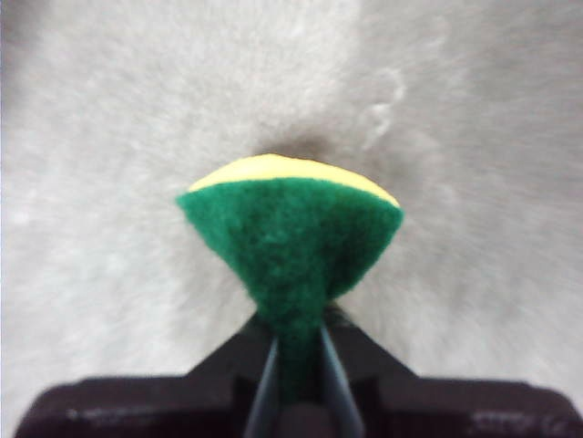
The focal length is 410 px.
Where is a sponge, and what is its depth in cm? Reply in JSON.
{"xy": [291, 237], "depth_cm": 9.9}
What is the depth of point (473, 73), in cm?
14.2
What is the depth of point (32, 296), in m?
0.15
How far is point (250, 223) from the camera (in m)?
0.10
